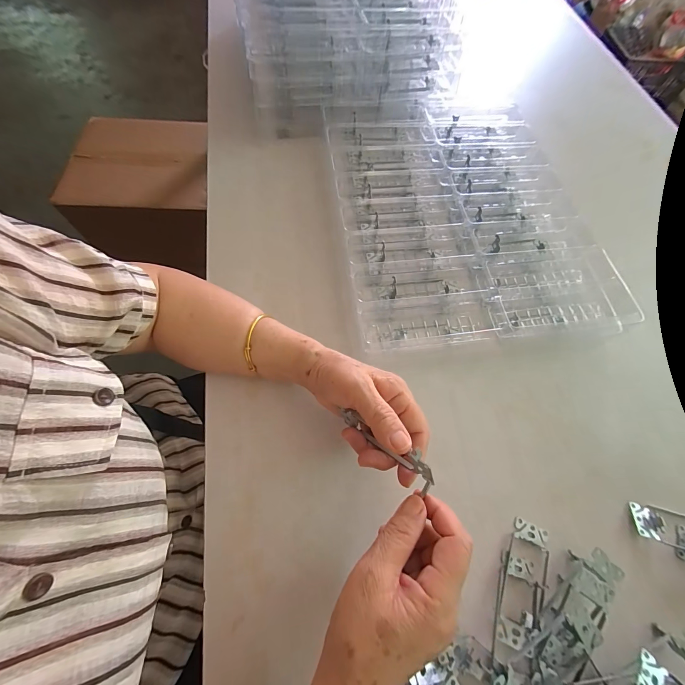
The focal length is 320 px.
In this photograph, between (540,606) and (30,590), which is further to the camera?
(540,606)

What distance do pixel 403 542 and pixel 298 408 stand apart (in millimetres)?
173

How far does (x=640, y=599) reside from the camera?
0.994ft

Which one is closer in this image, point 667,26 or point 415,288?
point 415,288

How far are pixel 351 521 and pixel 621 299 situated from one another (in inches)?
16.19

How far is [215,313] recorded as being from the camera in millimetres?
335

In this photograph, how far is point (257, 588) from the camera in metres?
0.30

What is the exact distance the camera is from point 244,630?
285mm

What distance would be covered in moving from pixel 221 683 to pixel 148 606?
11.9 cm

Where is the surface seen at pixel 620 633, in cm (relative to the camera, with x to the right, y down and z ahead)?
(25.4, 26.6, 28.9)

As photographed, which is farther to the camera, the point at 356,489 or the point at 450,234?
the point at 450,234

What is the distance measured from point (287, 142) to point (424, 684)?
0.71 meters

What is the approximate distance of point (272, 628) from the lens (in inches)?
11.26

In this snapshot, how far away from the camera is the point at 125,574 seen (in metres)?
0.21

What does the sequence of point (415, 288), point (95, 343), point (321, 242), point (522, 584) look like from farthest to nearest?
1. point (321, 242)
2. point (415, 288)
3. point (522, 584)
4. point (95, 343)

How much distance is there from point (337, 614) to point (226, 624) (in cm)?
14.6

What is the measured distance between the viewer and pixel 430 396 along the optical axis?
0.38 metres

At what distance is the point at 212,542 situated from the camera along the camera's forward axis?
0.31 meters

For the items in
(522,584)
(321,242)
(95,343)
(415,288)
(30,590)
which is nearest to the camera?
(30,590)

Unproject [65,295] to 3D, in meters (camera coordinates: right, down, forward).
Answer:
(-0.207, -0.035, 0.236)

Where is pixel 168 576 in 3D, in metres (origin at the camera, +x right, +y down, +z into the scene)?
(-0.182, 0.245, 0.331)

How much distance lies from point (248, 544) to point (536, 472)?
0.32 m

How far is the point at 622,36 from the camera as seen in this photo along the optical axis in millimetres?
1571
